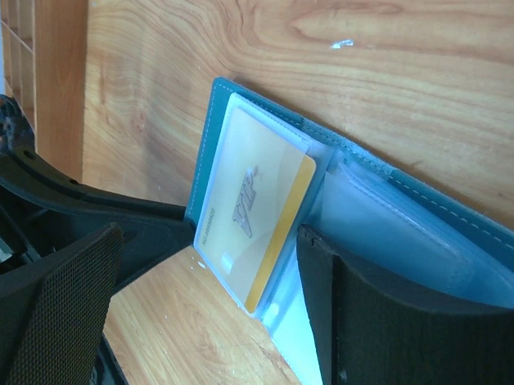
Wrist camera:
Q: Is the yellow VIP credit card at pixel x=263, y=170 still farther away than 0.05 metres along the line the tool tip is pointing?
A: no
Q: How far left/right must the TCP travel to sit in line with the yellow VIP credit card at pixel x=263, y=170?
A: right by 0.023 metres
